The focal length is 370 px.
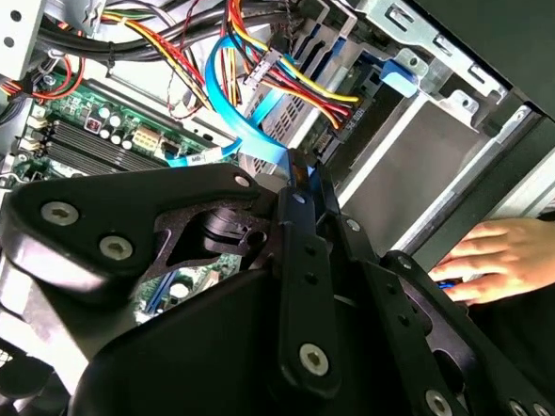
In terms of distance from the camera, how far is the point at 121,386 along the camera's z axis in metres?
0.055

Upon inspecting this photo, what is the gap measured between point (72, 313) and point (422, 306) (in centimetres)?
9.1

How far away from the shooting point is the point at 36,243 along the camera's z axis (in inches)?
2.50

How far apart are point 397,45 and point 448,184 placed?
0.248 feet

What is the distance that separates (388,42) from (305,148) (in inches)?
2.45

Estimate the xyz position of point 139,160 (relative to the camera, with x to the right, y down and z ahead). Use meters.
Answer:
(-0.116, -0.040, 0.313)

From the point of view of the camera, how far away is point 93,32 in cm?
22.3

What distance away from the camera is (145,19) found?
0.874 ft

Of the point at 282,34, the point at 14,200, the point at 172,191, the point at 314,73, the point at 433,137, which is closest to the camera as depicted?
the point at 14,200

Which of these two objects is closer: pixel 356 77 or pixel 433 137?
pixel 356 77

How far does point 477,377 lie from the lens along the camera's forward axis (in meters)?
0.088

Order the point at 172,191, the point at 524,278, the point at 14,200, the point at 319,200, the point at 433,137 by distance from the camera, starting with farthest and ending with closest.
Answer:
the point at 524,278 > the point at 433,137 > the point at 319,200 > the point at 172,191 > the point at 14,200

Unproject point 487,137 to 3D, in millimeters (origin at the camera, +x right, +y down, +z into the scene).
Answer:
(103, -34, 180)

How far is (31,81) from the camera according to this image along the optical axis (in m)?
0.241

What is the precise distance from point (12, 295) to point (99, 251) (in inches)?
0.85

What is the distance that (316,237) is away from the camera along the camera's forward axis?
10.1 centimetres

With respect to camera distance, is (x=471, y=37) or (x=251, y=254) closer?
(x=251, y=254)

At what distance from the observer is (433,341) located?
0.104 metres

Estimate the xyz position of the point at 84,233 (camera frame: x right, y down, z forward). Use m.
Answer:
(-0.036, 0.005, 0.069)

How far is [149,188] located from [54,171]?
0.279 metres

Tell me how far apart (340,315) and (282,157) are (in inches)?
3.47

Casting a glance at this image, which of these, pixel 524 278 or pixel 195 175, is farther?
pixel 524 278

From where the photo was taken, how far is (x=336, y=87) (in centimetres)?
17.4
